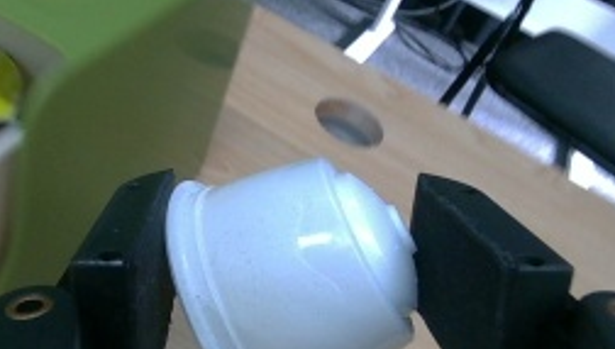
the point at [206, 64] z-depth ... 204 mm.
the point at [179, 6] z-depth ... 151 mm.
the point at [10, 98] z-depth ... 163 mm.
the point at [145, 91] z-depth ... 157 mm.
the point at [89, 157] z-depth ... 143 mm.
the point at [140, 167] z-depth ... 189 mm.
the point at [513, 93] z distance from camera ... 902 mm.
